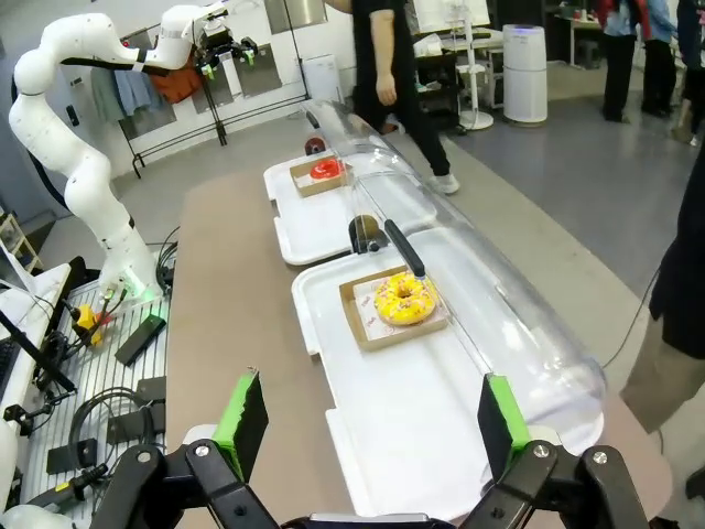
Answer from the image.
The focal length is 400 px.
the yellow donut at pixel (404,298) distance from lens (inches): 23.9
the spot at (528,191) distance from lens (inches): 93.2
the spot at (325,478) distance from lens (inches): 16.9
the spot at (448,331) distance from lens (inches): 21.8
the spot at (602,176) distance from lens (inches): 93.0
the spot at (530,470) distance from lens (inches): 3.2
